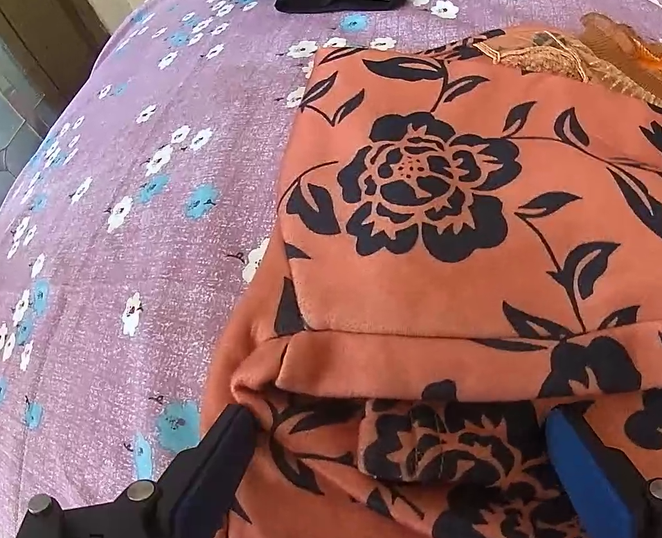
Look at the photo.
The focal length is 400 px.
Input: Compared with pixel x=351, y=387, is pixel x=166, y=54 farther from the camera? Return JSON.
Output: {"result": true}
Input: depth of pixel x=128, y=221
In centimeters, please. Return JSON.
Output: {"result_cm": 21.5}
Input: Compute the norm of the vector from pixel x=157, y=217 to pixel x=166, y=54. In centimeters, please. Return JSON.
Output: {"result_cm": 25.2}
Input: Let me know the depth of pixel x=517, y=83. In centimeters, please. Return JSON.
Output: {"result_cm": 15.6}
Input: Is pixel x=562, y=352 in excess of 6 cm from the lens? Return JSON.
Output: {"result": true}
